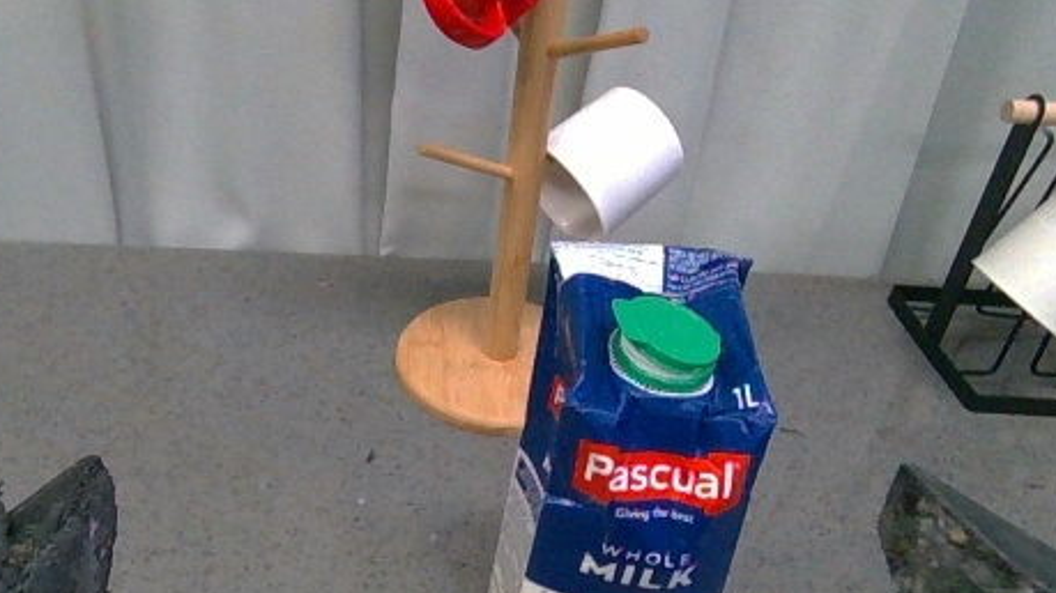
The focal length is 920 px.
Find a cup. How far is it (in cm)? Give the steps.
Location: (615, 155)
Opposite edges: (545, 210), (663, 114)
Size in the image = √((663 - 545)² + (210 - 114)²) = 152 px
Real size ≈ 8.4 cm
Depth = focal length · real size / size in the image = 920 · 8.4 / 152 = 50.8 cm
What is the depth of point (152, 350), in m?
0.586
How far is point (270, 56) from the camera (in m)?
0.614
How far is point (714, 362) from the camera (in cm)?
27.3
